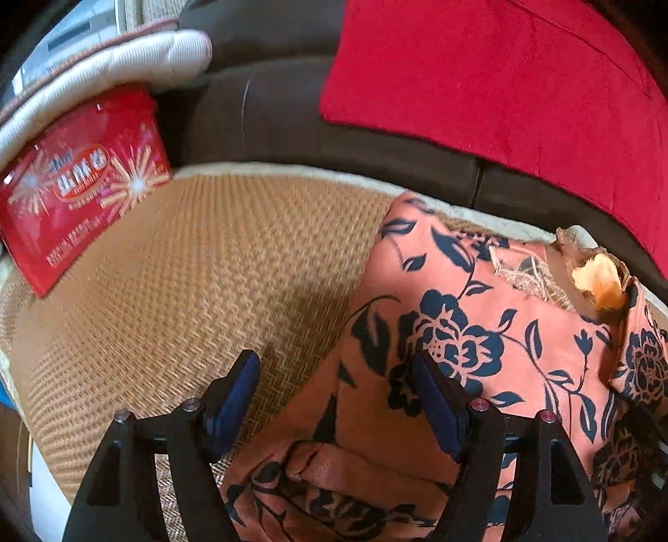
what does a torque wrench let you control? how tightly a fastener is turned
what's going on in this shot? Two black gripper jaws are in front of a couch-like seat with a woven cover, crumpled floral fabric, a red cloth and a shiny red packet.
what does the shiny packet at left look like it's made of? It looks like glossy plastic film.
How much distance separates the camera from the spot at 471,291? 15.5 centimeters, roughly.
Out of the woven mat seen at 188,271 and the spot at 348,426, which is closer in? The spot at 348,426, it seems.
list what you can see floral fabric, red cloth, red packet, woven cover, dark seat, gripper jaws
